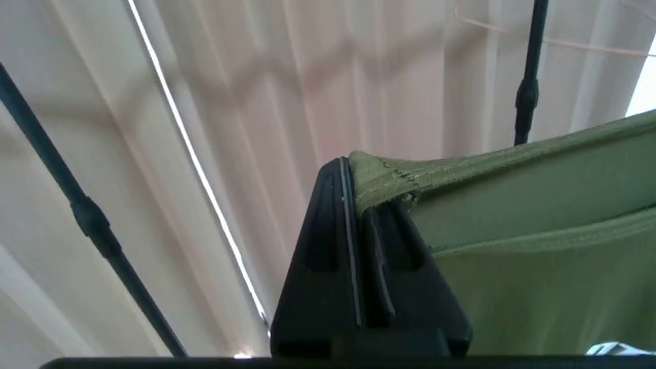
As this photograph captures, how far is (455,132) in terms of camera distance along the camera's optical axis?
89.7 centimetres

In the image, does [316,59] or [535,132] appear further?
[535,132]

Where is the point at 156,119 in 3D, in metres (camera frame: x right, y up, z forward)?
(-0.343, 0.134, 0.694)

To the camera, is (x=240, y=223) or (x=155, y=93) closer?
(x=155, y=93)

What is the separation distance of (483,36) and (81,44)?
846 mm

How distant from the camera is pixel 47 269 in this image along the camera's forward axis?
75.8 centimetres

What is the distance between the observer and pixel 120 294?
0.828 meters

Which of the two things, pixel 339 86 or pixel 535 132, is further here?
pixel 535 132

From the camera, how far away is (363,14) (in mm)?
710

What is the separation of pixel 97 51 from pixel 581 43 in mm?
1138

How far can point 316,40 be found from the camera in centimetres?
71.0

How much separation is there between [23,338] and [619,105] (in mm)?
1737

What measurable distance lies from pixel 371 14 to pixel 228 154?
436 mm

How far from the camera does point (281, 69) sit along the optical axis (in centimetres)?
71.8

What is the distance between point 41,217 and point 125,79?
0.350 meters

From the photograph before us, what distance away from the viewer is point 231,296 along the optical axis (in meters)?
0.946

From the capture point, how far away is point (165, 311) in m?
0.894

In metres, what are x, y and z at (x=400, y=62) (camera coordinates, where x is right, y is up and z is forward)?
(0.181, 0.284, 0.776)

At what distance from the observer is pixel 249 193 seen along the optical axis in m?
0.818

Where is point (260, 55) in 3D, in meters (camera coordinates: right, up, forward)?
(-0.128, 0.267, 0.699)

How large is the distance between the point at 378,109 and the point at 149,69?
503 millimetres
